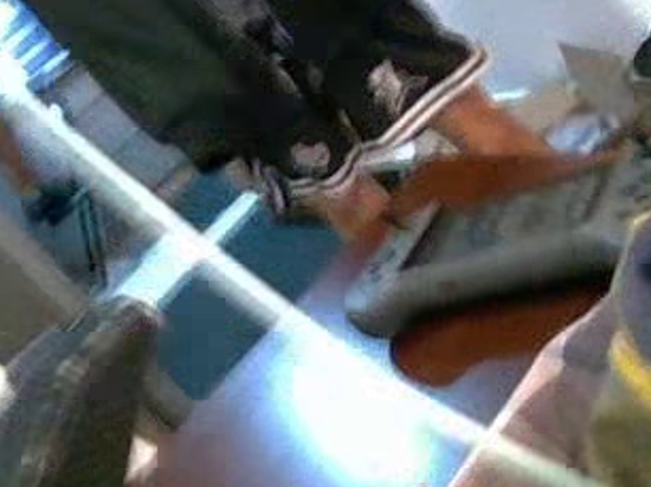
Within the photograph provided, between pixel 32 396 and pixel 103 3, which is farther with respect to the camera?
pixel 103 3

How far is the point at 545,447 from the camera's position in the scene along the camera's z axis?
289 mm

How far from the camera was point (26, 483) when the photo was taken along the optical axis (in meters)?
0.074

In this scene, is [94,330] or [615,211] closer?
[94,330]

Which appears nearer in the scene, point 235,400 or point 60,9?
point 235,400

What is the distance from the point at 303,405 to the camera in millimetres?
567

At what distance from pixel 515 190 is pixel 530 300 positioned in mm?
83

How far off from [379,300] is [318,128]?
22.73 inches

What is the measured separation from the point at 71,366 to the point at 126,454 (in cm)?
1.3

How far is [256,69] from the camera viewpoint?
1.013 m

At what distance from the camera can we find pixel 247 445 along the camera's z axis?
0.573 metres

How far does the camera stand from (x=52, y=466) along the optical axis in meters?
0.077

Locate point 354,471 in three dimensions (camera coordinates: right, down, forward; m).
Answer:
(0.016, 0.123, 0.476)

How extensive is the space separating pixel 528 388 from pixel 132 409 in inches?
9.43

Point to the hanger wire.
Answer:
(322,358)

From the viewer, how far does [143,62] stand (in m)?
0.974

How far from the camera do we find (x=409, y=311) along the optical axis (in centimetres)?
52.7

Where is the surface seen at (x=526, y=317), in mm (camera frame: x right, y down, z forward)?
(110, 41, 478)
